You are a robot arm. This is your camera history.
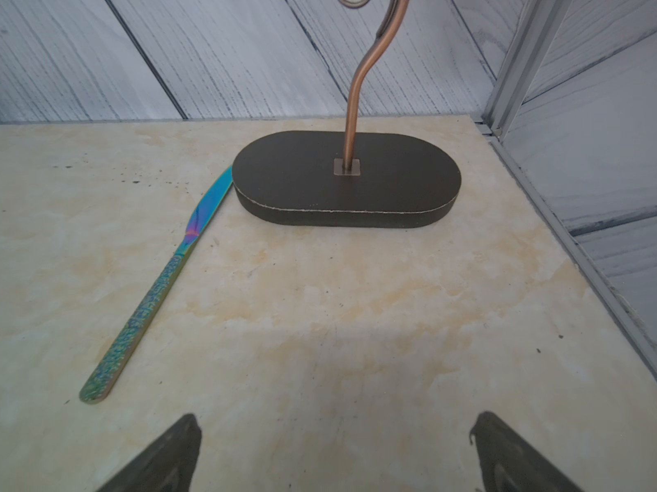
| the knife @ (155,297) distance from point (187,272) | 2.6 centimetres. |
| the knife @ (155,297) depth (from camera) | 19.8 centimetres. |
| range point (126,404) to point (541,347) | 26.1 centimetres. |
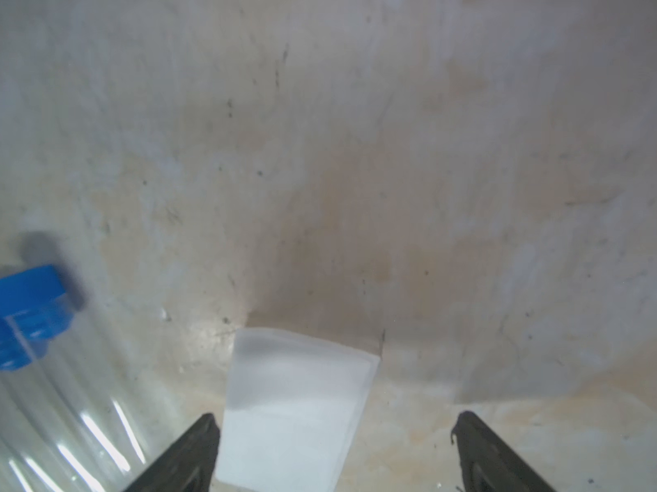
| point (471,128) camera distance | 7.6 centimetres. |
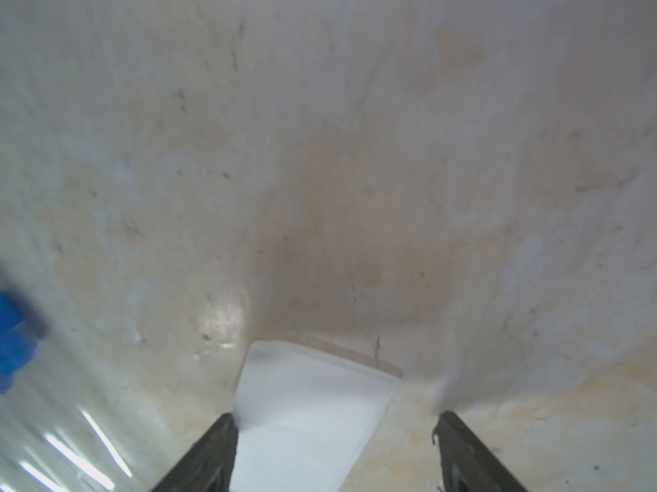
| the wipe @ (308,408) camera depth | 9.6 centimetres. |
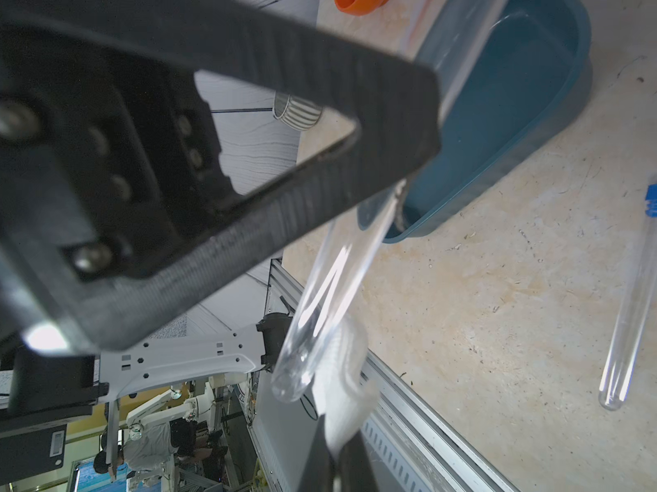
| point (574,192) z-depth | 23.0 centimetres. |
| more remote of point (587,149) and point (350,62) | Point (587,149). |
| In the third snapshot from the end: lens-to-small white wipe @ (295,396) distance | 10.3 centimetres. |
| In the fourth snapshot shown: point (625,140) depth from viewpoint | 20.6 centimetres. |
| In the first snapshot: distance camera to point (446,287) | 20.5 centimetres. |
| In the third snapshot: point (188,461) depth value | 7.0 centimetres. |
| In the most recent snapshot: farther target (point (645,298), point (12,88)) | Point (645,298). |
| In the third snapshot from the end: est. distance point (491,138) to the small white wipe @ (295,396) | 10.3 centimetres. |
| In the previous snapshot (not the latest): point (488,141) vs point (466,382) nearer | Point (488,141). |
